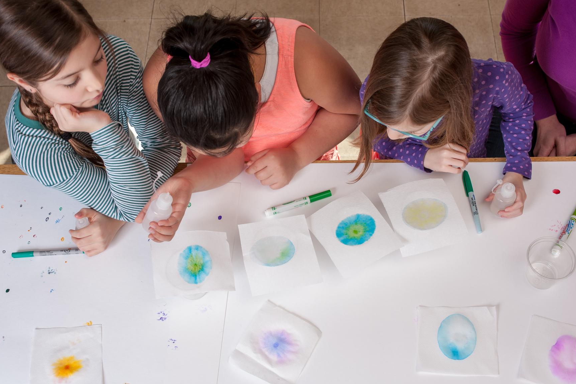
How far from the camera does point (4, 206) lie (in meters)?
0.98

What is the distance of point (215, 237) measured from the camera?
0.90 metres

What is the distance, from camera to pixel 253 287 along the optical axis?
841 millimetres

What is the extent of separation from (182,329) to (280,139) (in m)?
0.50

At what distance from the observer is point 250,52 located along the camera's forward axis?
2.63 ft

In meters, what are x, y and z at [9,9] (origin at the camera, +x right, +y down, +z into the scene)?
(-0.45, -0.30, 0.71)

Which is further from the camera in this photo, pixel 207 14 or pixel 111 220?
pixel 111 220

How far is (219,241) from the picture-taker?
895mm

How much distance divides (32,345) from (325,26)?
175 centimetres

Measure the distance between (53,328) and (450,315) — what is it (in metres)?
0.75

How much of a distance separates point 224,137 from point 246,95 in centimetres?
8

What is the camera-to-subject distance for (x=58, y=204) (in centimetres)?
98

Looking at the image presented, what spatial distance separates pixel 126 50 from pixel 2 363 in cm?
70

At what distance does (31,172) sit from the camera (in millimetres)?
901

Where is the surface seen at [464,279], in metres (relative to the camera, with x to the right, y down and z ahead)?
(0.34, 0.17, 0.83)

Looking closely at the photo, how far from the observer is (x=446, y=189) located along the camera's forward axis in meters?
0.93

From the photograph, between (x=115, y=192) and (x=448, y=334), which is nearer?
(x=448, y=334)

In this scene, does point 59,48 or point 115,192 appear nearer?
point 59,48

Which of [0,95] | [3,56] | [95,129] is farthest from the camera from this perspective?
[0,95]

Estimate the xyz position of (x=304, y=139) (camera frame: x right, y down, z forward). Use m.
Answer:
(0.04, -0.13, 1.04)

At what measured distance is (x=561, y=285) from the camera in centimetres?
82

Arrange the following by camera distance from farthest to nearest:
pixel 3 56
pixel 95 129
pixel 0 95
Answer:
pixel 0 95 > pixel 95 129 > pixel 3 56

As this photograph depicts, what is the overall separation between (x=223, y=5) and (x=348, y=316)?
1767 mm
